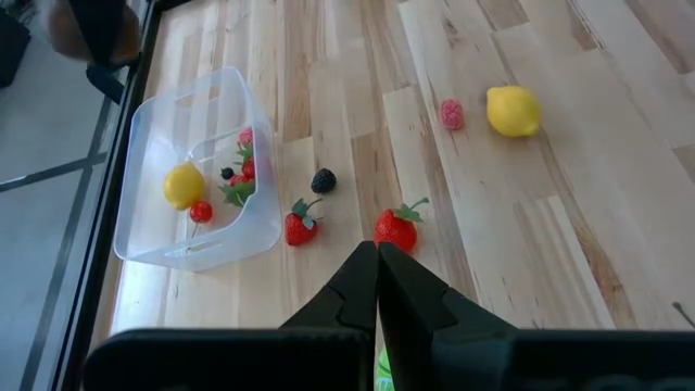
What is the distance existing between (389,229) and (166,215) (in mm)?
274

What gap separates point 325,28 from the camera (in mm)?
471

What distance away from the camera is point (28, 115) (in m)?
2.31

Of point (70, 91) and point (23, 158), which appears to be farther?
point (70, 91)

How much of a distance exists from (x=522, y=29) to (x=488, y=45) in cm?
3.9

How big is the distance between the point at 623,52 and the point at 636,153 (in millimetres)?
111

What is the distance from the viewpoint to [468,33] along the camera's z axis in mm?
394

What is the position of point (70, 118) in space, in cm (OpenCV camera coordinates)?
(-173.5, -49.5, 215.2)

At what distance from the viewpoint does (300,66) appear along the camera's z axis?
0.45 meters

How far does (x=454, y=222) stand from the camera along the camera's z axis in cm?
30.9

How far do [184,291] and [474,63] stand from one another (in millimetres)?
388

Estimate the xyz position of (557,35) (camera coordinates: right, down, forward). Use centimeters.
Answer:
(21.3, -16.8, 35.8)

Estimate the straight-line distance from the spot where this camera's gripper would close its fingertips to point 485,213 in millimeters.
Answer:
222

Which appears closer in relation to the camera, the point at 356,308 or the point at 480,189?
the point at 356,308

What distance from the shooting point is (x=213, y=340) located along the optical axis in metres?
0.03

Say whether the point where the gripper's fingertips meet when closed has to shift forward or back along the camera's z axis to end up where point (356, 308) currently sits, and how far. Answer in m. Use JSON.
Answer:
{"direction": "back", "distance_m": 0.046}

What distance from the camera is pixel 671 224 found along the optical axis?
10.21 inches

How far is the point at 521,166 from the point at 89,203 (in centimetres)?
208.8

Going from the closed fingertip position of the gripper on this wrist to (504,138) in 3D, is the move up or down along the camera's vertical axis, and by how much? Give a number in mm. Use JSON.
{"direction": "up", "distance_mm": 76}

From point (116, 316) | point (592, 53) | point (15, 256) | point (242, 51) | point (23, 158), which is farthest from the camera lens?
point (23, 158)

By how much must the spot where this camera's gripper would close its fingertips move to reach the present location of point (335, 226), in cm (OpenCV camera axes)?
(-2.5, 0.8, 23.2)

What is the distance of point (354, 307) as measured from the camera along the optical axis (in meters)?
0.06

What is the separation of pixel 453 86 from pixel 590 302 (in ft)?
0.77

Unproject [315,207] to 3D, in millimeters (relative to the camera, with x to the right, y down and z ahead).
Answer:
(-35, 9, 357)

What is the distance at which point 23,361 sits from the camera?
58.62 inches

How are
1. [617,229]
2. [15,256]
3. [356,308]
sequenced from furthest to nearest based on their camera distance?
[15,256] → [617,229] → [356,308]

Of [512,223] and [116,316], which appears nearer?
[512,223]
